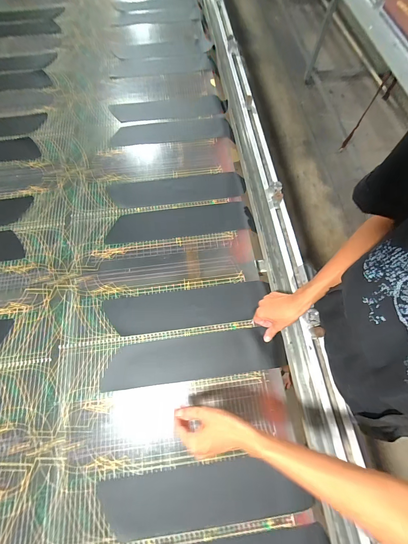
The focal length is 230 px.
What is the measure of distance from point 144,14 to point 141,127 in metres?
0.835

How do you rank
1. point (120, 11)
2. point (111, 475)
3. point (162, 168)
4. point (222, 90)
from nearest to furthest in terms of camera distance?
point (111, 475) < point (162, 168) < point (222, 90) < point (120, 11)

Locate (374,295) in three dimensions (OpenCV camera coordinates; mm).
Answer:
(246, 33, 336)

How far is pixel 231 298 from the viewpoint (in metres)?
0.631

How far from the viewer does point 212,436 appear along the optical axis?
385mm

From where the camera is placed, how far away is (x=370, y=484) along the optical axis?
28.3 cm

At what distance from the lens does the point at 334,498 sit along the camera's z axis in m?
0.287

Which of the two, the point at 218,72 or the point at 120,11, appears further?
the point at 120,11

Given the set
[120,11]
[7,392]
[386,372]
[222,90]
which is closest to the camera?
[386,372]

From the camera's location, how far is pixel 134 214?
0.730 meters

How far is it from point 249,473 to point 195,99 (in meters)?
1.204

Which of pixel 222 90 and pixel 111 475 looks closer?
pixel 111 475

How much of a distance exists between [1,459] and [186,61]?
1479mm

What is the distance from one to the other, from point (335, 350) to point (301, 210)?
1.363 metres

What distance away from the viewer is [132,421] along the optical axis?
21.07 inches

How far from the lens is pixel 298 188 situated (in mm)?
1714

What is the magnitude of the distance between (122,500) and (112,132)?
42.79 inches

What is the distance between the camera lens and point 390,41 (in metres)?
1.109

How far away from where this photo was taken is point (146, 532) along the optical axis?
1.524 ft

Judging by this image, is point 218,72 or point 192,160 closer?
point 192,160

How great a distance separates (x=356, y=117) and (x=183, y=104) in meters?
1.750

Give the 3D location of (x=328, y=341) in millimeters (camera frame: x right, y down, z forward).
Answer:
(270, 149, 503)

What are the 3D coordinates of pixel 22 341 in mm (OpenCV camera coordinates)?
(-469, 179, 600)
